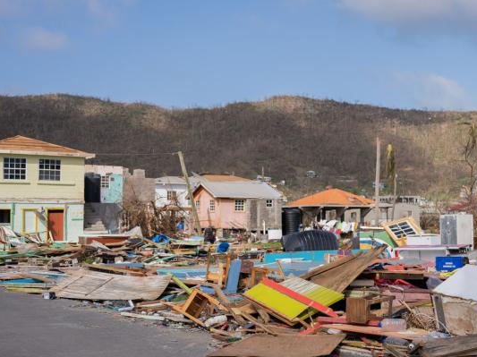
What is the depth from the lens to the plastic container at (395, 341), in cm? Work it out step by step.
Opposite edges: (383, 339), (410, 342)
Actual size parallel to the image plane ≈ 35.8 cm
Size in the image = √((410 − 383)² + (342 − 339)²) = 27 px
Focal length ≈ 710 px
Depth = focal length × actual size / size in the image = 710 × 35.8 / 27 = 941.4 cm
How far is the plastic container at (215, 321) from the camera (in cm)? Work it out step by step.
Opposite edges: (204, 324), (227, 318)
Actual size parallel to the image plane ≈ 38.1 cm
Size in the image = √((227 − 204)² + (324 − 318)²) = 24 px
Depth = focal length × actual size / size in the image = 710 × 38.1 / 24 = 1127.1 cm
